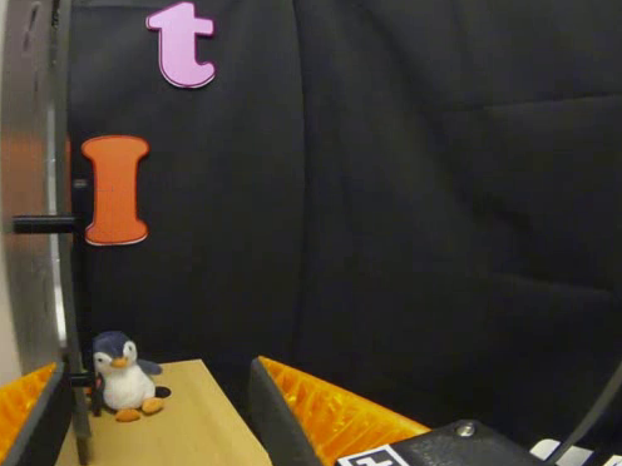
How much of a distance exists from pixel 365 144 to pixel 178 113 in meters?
0.442

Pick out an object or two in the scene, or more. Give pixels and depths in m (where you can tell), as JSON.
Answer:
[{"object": "small penguin plush toy", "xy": [127, 376], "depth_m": 0.686}, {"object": "dark handle", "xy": [45, 224]}]

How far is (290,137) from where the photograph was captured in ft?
3.338

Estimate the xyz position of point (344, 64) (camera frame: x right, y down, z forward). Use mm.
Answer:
(107, -455, 925)

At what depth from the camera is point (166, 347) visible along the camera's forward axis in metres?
0.998

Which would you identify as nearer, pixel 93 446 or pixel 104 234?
pixel 93 446

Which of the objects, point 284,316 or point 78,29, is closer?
point 78,29

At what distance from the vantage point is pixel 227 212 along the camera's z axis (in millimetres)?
984

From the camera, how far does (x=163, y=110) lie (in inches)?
33.72

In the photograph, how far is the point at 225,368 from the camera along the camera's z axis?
109.4 centimetres

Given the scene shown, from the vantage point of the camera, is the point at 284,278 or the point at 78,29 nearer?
the point at 78,29

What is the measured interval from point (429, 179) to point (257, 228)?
451mm

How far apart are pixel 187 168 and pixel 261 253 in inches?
12.37

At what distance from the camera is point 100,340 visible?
68.7cm

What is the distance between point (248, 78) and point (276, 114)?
0.408ft

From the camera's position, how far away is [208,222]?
96.9 cm

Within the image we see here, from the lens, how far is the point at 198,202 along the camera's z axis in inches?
37.23

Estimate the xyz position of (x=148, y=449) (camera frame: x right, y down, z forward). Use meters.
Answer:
(-0.241, 0.448, 0.593)
